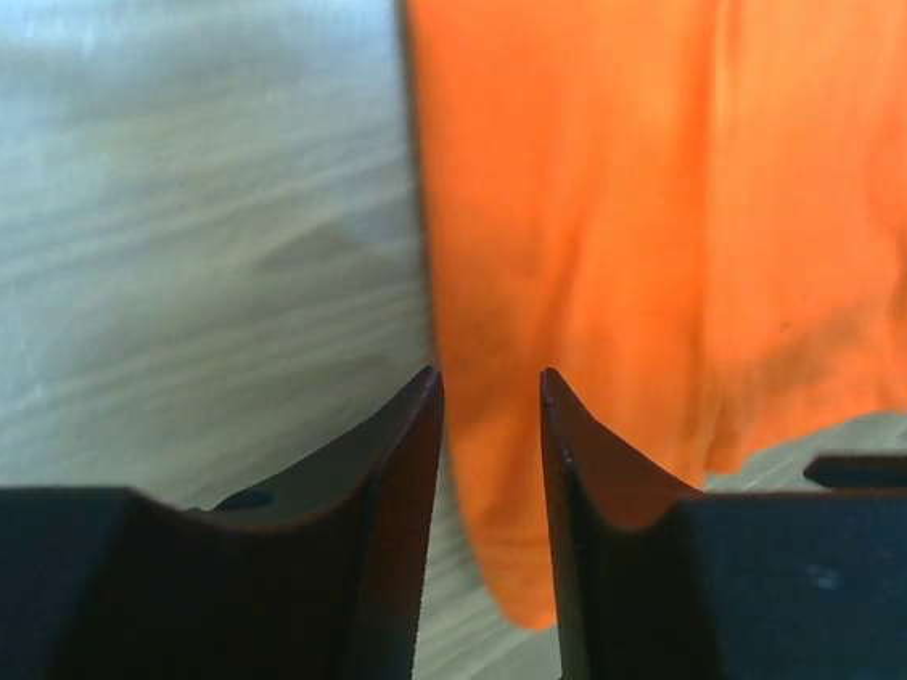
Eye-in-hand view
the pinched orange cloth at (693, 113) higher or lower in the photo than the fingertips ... higher
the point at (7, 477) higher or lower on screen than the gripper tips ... lower
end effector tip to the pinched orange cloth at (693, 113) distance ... 10.1 cm
